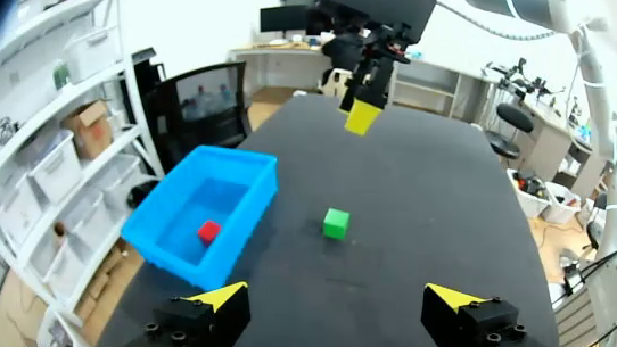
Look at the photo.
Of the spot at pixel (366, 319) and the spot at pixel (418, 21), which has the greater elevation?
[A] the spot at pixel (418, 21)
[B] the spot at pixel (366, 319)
A
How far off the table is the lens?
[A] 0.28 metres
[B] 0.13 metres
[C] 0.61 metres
A
